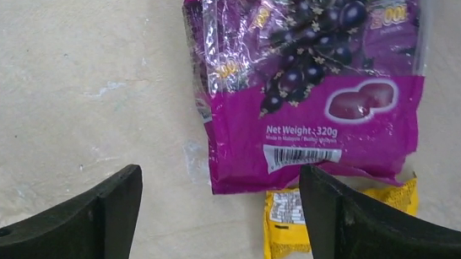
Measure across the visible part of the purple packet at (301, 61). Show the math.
Physical span ≈ 13.0 cm
Edge pixels: (192, 61), (424, 61)
Span in pixels = 424 − 192 = 232 px
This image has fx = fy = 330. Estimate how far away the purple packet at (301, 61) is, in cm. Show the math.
Distance = focal length × physical span / span in pixels = 330 × 13.0 / 232 = 18.5 cm
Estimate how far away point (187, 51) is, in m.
0.232
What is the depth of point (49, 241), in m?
0.071
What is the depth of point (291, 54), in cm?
17.4
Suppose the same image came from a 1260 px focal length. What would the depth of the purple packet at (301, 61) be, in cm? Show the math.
Distance = focal length × physical span / span in pixels = 1260 × 13.0 / 232 = 70.6 cm
